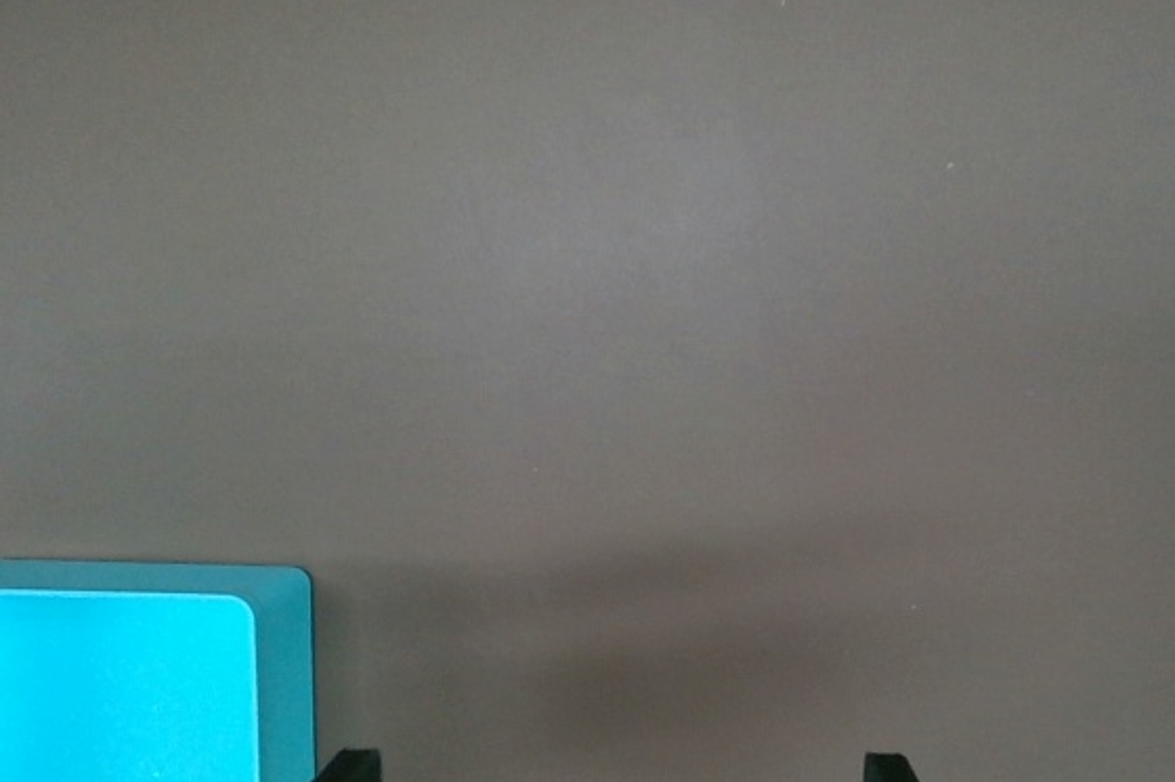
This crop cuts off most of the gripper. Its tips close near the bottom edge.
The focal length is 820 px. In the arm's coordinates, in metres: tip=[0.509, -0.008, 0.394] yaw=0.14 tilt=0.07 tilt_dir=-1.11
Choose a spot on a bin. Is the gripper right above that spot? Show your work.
Bin: pixel (284, 642)
Spot straight below the gripper: (650, 464)
Error right in the image ≈ -0.222 m
Error up in the image ≈ -0.091 m
Image right, in the arm's axes = (cos(yaw), sin(yaw)) = (cos(0.14), sin(0.14)) = (0.990, 0.140)
Image up, in the arm's axes = (-sin(yaw), cos(yaw)) = (-0.140, 0.990)
Move = error right × image right + error up × image up = -0.222 × (0.990, 0.140) + (-0.091) × (-0.140, 0.990) = (-0.207, -0.121) m
New position = tip + move = (0.509, -0.008) + (-0.207, -0.121) = (0.302, -0.129) m
Distance to move = √((-0.207)² + (-0.121)²) = 0.240 m
Lined up (within 0.02 m)? 0.240 ≥ 0.02, so no
